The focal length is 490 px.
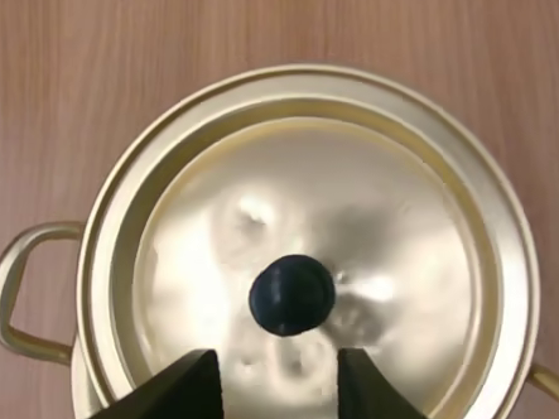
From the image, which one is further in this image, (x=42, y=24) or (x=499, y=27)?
(x=42, y=24)

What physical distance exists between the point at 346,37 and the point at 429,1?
51 millimetres

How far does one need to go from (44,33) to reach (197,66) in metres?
0.098

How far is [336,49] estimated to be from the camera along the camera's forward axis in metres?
0.279

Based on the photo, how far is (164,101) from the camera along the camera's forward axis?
29.1 cm

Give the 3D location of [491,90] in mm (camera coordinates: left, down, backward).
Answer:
(-115, -65, -259)

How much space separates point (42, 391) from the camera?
27.0cm

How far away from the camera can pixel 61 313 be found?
0.906ft

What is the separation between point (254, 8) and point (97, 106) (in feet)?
0.348

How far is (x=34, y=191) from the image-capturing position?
294mm

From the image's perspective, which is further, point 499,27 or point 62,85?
point 62,85

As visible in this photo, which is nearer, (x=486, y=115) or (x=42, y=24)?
(x=486, y=115)

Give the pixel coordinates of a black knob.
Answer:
(292,295)

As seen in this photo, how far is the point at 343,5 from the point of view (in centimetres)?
28.3

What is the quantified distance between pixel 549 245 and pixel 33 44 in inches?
12.40

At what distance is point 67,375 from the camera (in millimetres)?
269

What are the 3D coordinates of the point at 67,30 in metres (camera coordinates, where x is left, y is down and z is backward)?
(0.124, -0.105, -0.310)

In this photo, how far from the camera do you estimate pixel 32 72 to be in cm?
30.9

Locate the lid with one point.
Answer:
[398, 231]
